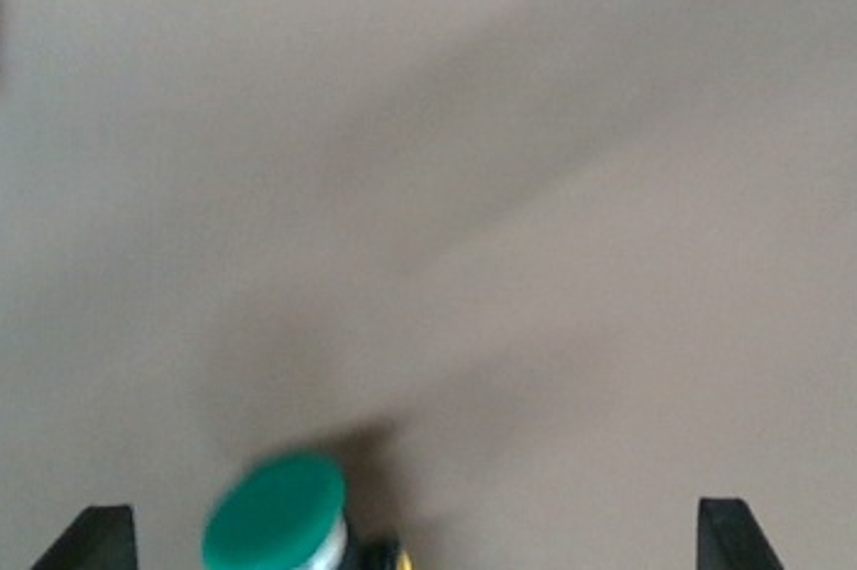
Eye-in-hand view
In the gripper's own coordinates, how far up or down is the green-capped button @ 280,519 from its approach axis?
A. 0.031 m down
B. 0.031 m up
A
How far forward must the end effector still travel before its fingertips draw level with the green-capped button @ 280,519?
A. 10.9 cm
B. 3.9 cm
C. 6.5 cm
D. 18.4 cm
C
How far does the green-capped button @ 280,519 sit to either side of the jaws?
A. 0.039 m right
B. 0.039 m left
B
